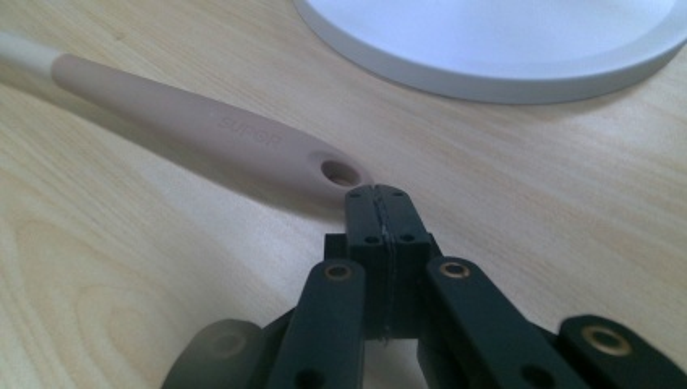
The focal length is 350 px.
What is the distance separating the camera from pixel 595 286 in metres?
0.10

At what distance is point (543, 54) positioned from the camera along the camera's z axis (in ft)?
0.46

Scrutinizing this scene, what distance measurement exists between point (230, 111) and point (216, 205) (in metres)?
0.03

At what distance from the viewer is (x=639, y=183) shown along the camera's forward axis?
0.12 meters

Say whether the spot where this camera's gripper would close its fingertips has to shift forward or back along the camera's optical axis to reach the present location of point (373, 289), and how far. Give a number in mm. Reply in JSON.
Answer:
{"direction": "back", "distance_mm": 38}

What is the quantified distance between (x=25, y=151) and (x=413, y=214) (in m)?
0.15

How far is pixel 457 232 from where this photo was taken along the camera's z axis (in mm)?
114

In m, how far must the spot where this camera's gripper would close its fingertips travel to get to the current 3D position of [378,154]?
0.03

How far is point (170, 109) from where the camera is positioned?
0.394 feet

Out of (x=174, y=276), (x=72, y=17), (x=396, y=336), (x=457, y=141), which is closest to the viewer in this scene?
(x=396, y=336)

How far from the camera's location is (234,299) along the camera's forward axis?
0.343 ft

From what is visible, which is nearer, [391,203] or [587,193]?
[391,203]

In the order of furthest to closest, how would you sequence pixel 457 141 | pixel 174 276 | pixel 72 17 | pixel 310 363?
pixel 72 17 > pixel 457 141 > pixel 174 276 > pixel 310 363

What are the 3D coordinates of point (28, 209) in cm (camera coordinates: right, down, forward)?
(-10.9, 0.6, 12.2)

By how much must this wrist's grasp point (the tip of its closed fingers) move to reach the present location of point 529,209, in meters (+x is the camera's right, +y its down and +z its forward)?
(0.053, -0.001, 0.005)

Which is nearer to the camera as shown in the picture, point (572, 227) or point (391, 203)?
point (391, 203)

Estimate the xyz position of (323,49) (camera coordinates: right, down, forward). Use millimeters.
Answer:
(-9, -66, 160)

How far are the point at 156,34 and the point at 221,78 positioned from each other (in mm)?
49

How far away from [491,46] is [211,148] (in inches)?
4.57

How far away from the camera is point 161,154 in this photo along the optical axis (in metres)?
0.13

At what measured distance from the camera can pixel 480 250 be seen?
11.1 cm

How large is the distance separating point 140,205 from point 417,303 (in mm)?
100

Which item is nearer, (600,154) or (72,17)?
(600,154)

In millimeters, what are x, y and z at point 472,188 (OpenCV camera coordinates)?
(45, -2, 122)

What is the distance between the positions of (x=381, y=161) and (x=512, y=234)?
0.05 meters

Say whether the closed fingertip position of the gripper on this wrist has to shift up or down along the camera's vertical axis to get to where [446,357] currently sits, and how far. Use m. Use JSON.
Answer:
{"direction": "down", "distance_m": 0.023}

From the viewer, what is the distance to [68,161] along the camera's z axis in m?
0.13
